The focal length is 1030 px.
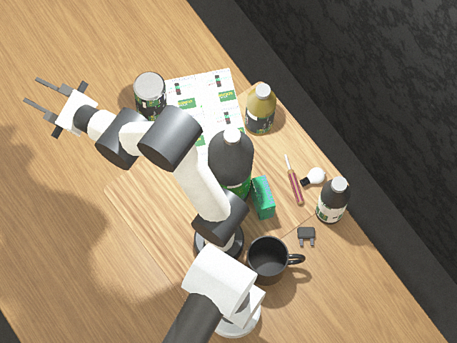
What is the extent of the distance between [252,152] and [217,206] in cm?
13.2

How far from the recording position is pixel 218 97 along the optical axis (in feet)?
7.286

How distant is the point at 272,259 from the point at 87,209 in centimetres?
39.8

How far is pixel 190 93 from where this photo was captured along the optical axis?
2.222 meters

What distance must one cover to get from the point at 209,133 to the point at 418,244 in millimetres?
954

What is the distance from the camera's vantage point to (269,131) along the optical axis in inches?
86.85

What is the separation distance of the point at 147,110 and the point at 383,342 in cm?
67.8

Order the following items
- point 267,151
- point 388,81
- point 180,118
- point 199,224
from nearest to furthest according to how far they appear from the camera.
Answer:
point 180,118, point 199,224, point 267,151, point 388,81

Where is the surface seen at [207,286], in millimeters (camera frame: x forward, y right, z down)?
(1586, -32, 176)

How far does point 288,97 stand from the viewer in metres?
3.045

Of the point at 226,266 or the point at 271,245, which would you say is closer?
the point at 226,266

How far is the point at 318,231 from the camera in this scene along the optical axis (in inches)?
84.20

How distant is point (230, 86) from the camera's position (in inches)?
87.80

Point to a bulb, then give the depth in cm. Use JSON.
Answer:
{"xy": [313, 176], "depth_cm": 214.5}

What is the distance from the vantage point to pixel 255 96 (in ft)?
6.816

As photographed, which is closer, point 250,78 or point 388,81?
point 388,81

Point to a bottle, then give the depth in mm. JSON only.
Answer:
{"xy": [260, 110], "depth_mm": 2089}

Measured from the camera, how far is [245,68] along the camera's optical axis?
307.4 centimetres

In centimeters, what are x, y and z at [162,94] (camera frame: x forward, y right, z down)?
(210.9, -13.5, -15.7)
